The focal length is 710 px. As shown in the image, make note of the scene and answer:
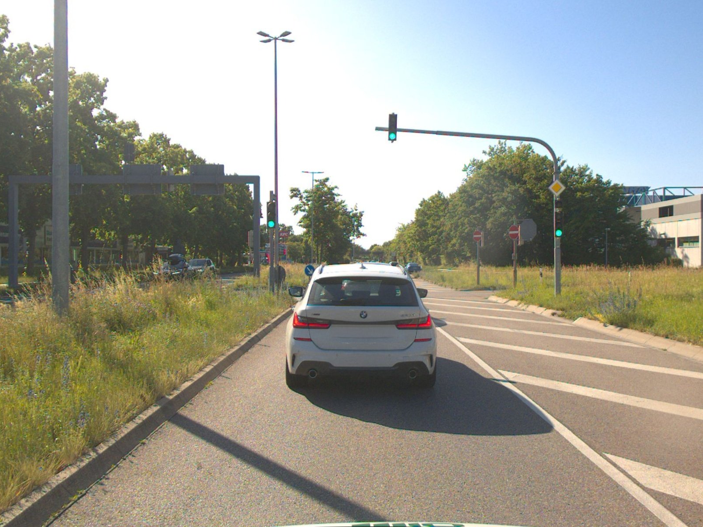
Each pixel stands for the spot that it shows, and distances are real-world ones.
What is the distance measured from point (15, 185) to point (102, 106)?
25.4 m

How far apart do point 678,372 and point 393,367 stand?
488 centimetres

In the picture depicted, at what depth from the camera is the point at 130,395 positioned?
6703 mm

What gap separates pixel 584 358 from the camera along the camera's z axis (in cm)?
1144

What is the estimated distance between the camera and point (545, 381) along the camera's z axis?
9047 millimetres

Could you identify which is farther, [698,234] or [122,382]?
[698,234]

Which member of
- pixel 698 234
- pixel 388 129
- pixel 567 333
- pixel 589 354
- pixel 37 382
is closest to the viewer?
pixel 37 382

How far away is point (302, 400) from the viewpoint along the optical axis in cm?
782

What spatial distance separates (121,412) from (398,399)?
3012 millimetres

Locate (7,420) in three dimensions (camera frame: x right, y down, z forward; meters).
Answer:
(-2.65, 1.15, 5.55)

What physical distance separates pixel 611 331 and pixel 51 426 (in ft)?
42.9

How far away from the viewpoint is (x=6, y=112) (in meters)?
42.9

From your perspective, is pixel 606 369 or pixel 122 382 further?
pixel 606 369

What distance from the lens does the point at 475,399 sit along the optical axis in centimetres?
784

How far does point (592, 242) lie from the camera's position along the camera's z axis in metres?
75.3

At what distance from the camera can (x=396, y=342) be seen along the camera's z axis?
7697 millimetres

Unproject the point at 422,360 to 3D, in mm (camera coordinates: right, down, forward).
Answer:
(763, 1000, 7641)

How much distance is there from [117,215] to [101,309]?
2041 inches

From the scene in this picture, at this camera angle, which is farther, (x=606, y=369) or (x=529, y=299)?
(x=529, y=299)

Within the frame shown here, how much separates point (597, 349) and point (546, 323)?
5255mm

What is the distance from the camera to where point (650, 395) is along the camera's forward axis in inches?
323

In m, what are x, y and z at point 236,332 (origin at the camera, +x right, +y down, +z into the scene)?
(-2.01, 1.15, 12.45)

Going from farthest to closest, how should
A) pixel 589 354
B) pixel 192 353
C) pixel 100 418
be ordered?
pixel 589 354, pixel 192 353, pixel 100 418
